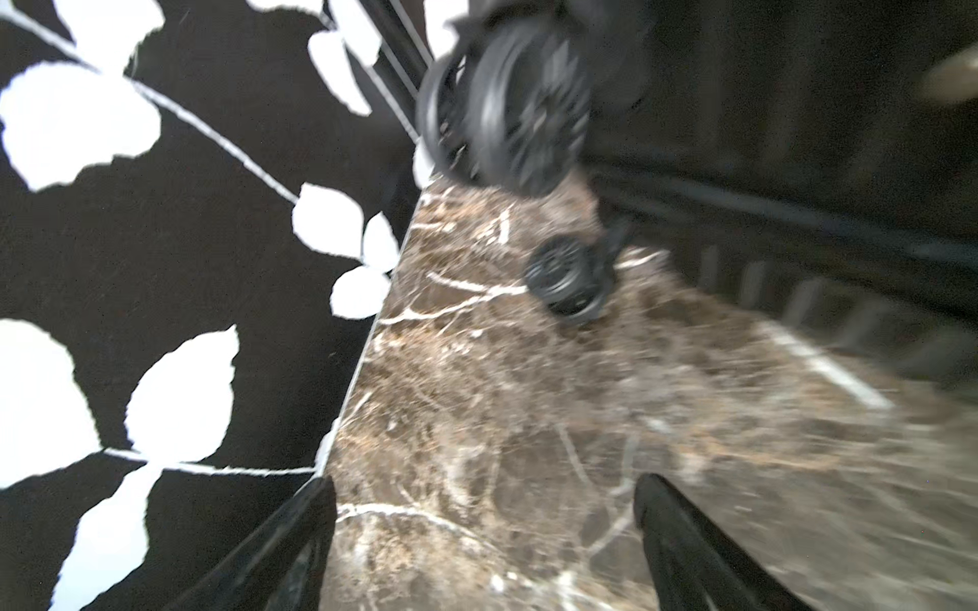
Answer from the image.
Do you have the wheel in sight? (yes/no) Yes
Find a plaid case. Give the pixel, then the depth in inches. I'd need a view that shows the plaid case, and this one doesn't.
